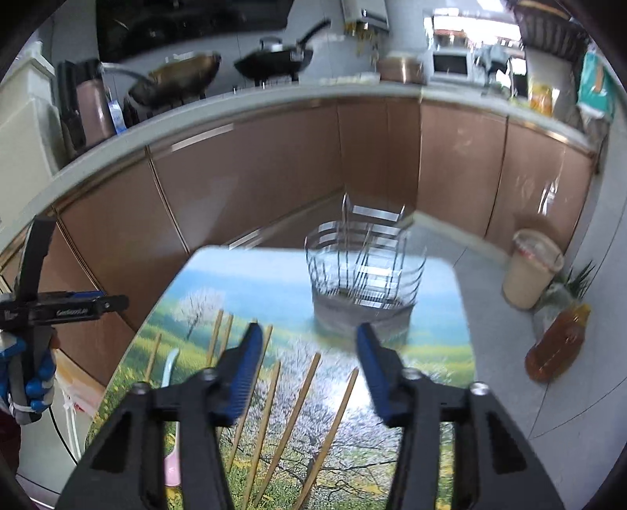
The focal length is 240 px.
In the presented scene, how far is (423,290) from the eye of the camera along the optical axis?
386mm

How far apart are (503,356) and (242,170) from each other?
1080 mm

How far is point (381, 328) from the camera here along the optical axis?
291 millimetres

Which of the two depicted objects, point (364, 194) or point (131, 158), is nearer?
point (131, 158)

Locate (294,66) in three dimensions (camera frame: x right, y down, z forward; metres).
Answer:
(-0.057, -0.720, 0.654)

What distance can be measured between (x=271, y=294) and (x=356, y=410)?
0.25 m

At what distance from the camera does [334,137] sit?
0.69 metres

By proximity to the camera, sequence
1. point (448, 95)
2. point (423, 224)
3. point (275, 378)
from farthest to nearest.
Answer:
point (423, 224)
point (448, 95)
point (275, 378)

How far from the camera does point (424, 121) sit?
93.6 centimetres

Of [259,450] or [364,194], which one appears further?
[364,194]

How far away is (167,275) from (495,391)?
1.09 meters

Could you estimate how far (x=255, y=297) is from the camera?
424mm

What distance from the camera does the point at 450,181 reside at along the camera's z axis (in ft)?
3.31

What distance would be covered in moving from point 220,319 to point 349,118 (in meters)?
0.71

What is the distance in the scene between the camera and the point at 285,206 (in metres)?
0.69

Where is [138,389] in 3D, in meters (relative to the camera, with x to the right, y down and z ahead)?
(-0.063, 0.046, 0.062)

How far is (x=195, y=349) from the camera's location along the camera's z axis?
1.144ft
